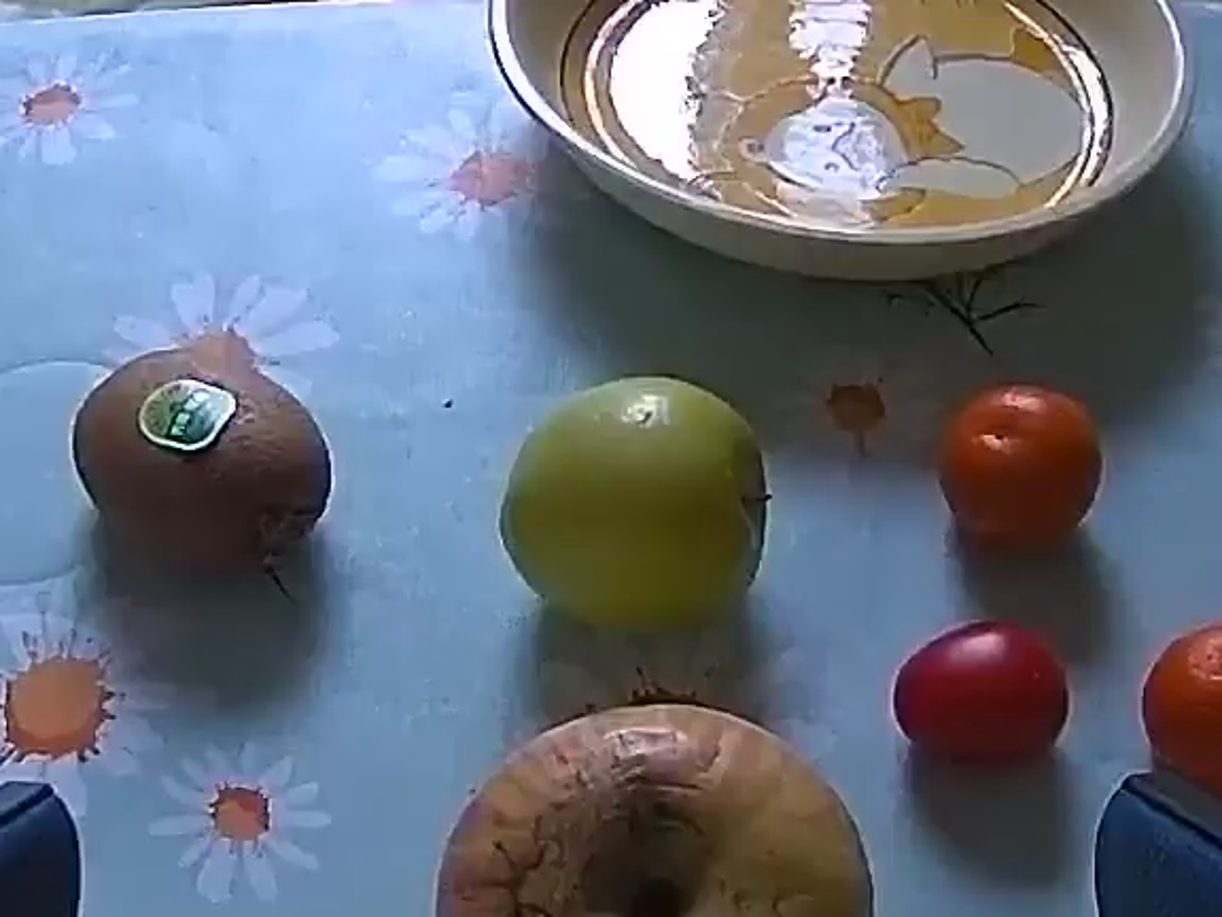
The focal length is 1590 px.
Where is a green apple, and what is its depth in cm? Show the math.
Position in the image: (629, 521)
Edge pixels: (503, 503), (764, 503)
Size in the image = 764 - 503 = 261 px
Real size: about 5.2 cm
Distance from the camera = focal length * real size / size in the image = 1590 * 5.2 / 261 = 31.7 cm
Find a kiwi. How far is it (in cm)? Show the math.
Position in the image: (204, 482)
Edge pixels: (123, 537), (276, 384)
Size in the image = sqrt((276 - 123)^2 + (537 - 384)^2) = 216 px
Real size: about 4.7 cm
Distance from the camera = focal length * real size / size in the image = 1590 * 4.7 / 216 = 34.6 cm
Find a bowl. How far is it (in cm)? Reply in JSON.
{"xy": [817, 52], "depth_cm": 45.8}
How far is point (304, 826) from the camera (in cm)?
31.0
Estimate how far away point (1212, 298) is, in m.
0.40
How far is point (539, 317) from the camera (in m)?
0.40
